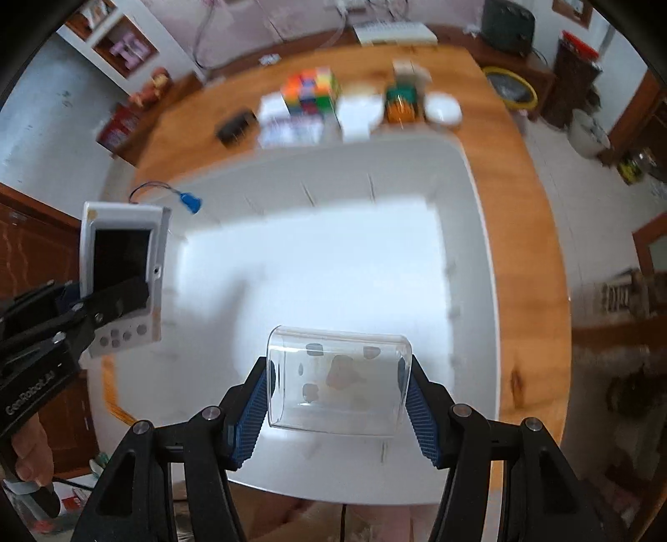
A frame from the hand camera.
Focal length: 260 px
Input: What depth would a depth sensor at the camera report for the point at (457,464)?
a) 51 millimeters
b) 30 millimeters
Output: a
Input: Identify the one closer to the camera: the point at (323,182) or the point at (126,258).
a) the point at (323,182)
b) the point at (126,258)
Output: b
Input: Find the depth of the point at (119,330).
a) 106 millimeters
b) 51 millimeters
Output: a
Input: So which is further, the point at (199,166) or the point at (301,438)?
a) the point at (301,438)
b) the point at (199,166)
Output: b
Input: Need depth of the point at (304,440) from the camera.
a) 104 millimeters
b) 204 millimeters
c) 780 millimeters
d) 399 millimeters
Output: b
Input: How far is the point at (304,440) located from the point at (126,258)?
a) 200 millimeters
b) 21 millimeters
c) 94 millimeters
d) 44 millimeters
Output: a
